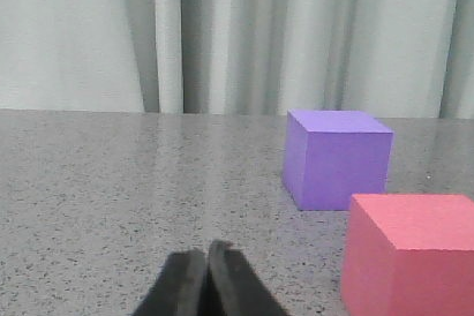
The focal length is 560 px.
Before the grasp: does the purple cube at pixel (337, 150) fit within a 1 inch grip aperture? no
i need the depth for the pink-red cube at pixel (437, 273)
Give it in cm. 23.6 centimetres
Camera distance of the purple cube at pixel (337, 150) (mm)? 395 millimetres
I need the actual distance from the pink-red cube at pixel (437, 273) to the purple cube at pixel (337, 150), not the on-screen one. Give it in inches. 6.6 inches
